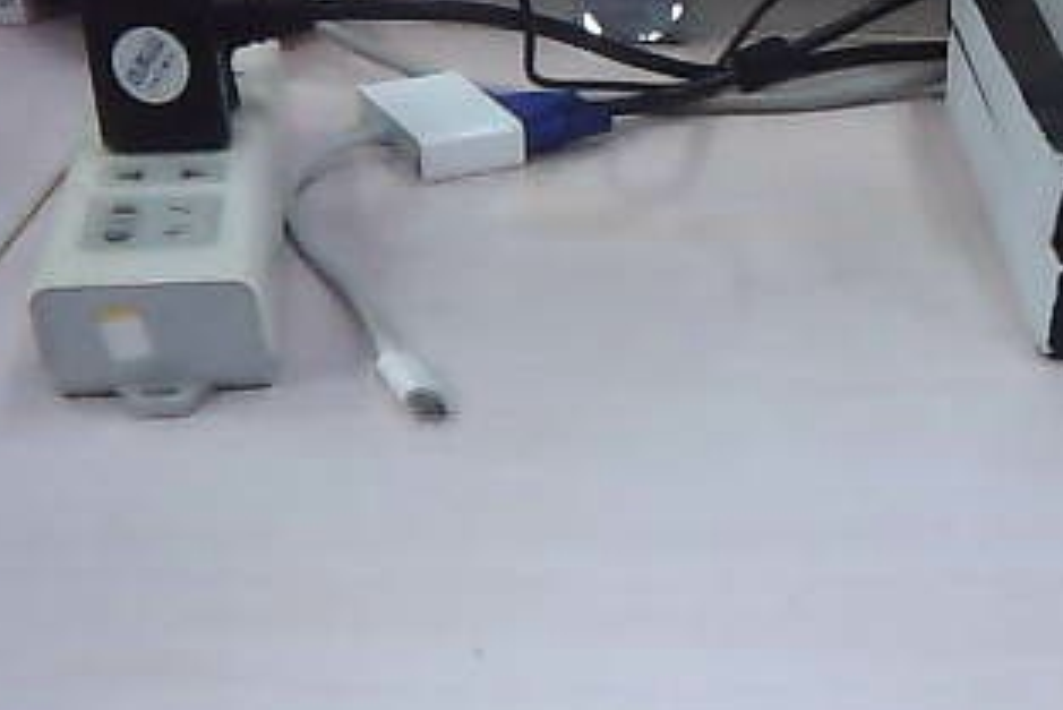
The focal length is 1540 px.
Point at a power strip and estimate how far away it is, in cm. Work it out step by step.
Location: (151, 287)
Edge pixels: (42, 258), (273, 258)
Size in the image = 273 − 42 = 231 px
Real size ≈ 5.7 cm
Depth = focal length × real size ÷ size in the image = 1540 × 5.7 ÷ 231 = 38.0 cm
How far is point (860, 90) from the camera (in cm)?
61.5
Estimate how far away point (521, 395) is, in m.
0.417
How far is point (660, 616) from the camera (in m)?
0.342
